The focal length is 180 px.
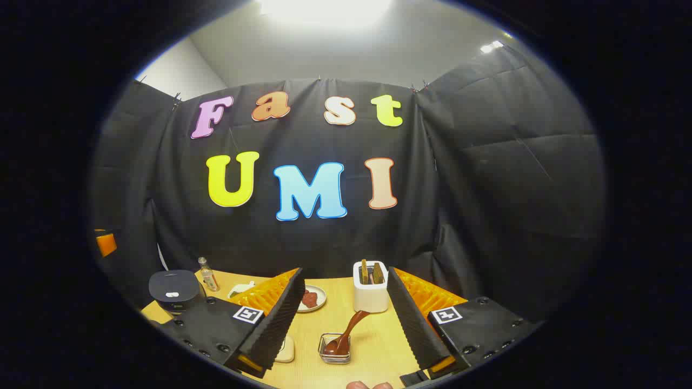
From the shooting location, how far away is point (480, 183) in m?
0.669

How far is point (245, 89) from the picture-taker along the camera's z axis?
0.790 meters

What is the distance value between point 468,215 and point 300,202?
887 millimetres

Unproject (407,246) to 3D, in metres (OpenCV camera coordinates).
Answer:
(0.359, 0.313, 0.925)

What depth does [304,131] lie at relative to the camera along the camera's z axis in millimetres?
868

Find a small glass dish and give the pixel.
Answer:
(335,350)

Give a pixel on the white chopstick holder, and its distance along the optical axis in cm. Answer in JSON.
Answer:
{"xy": [370, 294], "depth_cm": 48.2}

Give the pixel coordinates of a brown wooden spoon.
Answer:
(349, 330)

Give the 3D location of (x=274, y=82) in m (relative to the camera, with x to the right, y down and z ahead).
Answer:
(-0.486, -0.896, 0.840)

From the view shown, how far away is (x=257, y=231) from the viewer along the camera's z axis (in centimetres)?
80.8

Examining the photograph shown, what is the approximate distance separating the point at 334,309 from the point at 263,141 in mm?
977

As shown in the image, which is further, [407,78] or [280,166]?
[407,78]

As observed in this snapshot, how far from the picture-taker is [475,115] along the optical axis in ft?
2.023

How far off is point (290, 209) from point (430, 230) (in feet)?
2.622

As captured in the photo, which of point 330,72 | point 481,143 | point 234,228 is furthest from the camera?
point 330,72

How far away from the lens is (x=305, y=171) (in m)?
0.860

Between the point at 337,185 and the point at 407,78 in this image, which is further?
the point at 407,78

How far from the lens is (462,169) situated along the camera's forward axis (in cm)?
78.0

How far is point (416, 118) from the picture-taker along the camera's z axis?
3.310ft

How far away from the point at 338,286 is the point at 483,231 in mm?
774

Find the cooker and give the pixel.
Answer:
[174, 289]
